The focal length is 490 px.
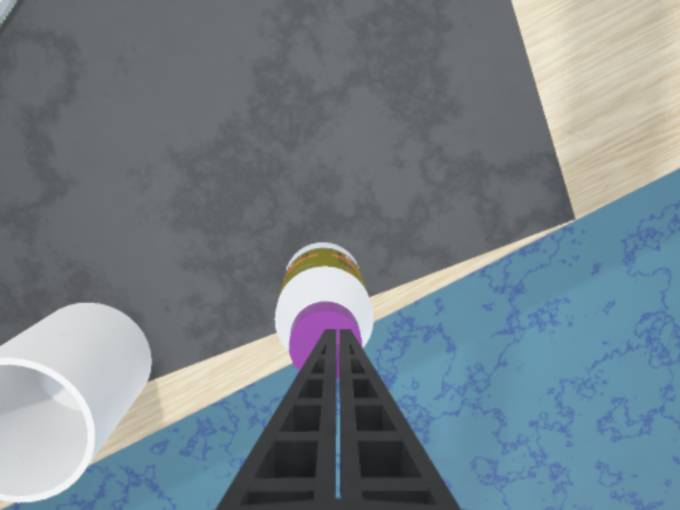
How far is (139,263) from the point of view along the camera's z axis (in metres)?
0.290

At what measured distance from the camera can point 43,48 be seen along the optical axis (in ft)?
0.859

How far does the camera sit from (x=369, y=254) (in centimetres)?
29.5

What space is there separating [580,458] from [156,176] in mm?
1112

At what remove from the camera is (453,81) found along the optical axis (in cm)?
27.5

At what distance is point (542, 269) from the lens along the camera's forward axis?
97.0cm

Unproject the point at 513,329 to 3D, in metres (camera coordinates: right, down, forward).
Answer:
(0.351, 0.149, 0.995)

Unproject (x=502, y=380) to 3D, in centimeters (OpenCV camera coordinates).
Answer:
(33.5, 25.7, 101.8)

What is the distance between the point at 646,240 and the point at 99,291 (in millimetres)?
1011

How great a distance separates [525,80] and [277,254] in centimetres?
17.7

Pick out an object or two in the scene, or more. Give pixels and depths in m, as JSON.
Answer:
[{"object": "mug", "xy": [29, 410], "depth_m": 0.282}, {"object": "bottle", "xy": [321, 300], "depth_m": 0.209}]

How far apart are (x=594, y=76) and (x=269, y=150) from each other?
193 mm

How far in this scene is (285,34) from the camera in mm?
266

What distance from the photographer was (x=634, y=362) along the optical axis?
1.023 meters

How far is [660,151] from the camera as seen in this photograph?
0.950 feet
